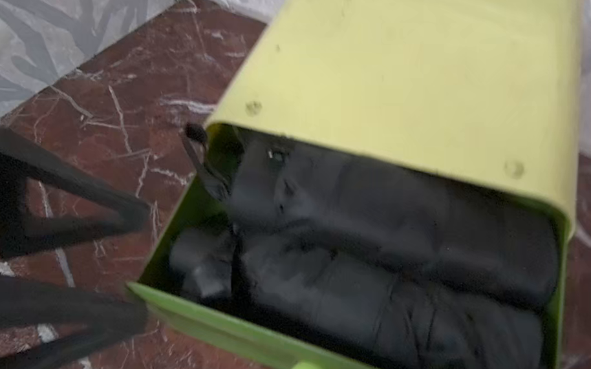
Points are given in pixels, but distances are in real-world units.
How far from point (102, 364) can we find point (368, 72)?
1.093 feet

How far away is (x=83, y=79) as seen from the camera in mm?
654

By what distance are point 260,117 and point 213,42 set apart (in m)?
0.487

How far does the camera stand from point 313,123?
0.747 feet

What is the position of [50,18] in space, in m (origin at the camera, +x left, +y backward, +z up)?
(0.365, -0.687, 0.233)

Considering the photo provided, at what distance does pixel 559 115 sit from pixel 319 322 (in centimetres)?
15.4

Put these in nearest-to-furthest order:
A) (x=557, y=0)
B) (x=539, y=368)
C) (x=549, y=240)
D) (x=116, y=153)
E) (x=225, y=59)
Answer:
(x=539, y=368) < (x=549, y=240) < (x=557, y=0) < (x=116, y=153) < (x=225, y=59)

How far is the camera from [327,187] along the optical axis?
19.9 centimetres

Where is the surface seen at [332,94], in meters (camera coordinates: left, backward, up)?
(-0.021, -0.238, 0.046)

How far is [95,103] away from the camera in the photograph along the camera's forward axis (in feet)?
2.029

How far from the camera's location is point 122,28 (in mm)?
781

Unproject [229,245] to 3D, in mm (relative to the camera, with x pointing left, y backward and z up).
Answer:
(31, -216, -28)

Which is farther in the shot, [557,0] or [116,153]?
[116,153]

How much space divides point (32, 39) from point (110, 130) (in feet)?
0.737

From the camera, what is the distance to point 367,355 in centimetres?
18.8

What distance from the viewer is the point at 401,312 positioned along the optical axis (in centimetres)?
18.2

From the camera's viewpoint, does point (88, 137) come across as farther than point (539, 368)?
Yes

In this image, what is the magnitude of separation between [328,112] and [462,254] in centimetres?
9.5

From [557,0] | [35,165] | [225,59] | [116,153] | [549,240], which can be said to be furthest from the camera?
[225,59]

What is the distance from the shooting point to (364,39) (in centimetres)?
26.0

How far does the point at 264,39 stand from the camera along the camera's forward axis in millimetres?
280

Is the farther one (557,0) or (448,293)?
(557,0)

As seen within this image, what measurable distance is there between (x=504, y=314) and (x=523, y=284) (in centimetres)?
2.2
